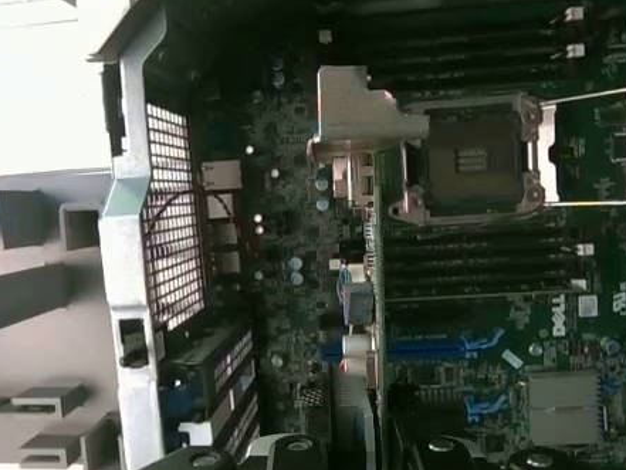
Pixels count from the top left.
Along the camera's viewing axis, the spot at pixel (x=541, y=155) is 0.327 m out.
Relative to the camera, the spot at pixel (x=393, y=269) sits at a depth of 0.350 m.
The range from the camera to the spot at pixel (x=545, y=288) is 0.320 m.
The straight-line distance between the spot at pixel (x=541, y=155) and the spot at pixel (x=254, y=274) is 0.189 m.
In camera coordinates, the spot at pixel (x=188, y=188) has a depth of 0.316 m.
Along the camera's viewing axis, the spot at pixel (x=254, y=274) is 0.358 m out.
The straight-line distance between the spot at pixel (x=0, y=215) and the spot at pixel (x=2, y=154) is 0.069 m.
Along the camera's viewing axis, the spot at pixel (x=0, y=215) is 0.355 m out.
